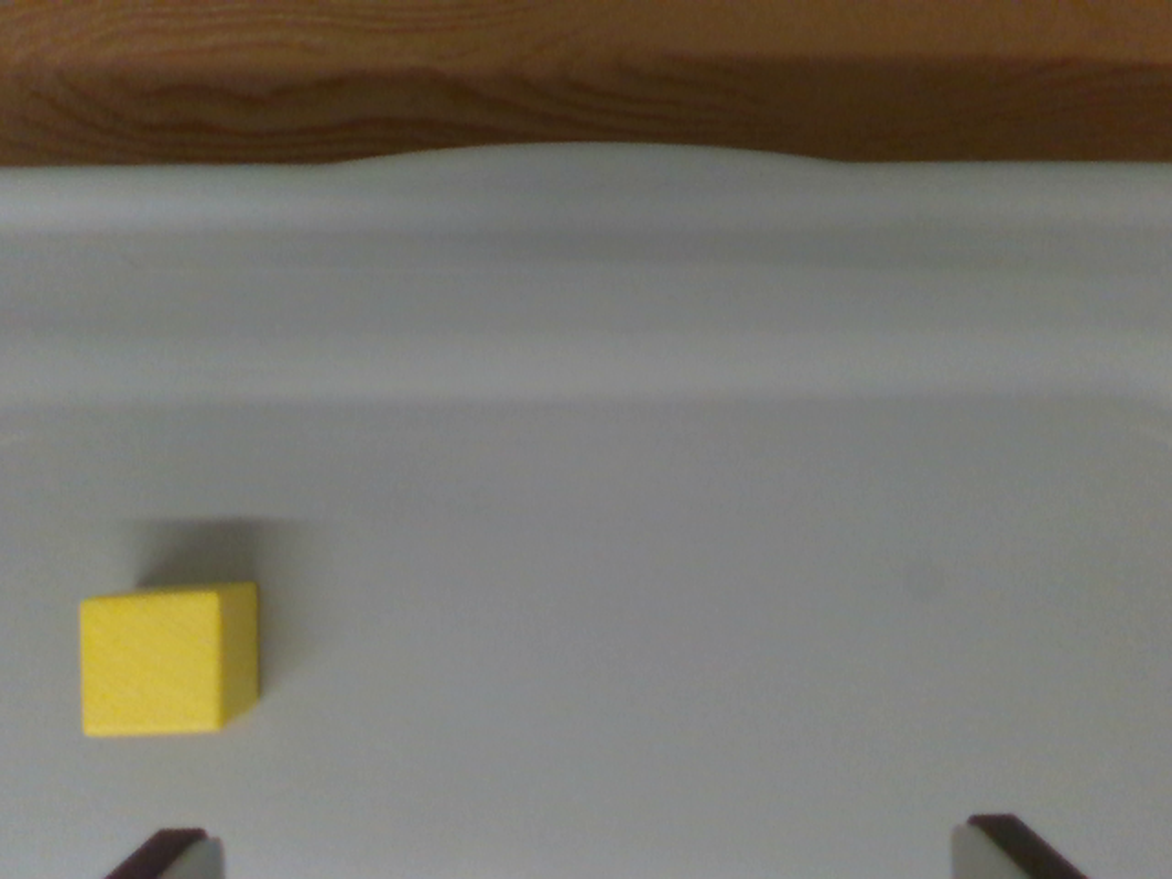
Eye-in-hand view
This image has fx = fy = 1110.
Tell me how wide the yellow cube at (169, 654) is. (Unit: metres) -> Around 0.056 m across.
How far back from the lens is the yellow cube at (169, 654) (metres)? -> Looks like 0.355 m.
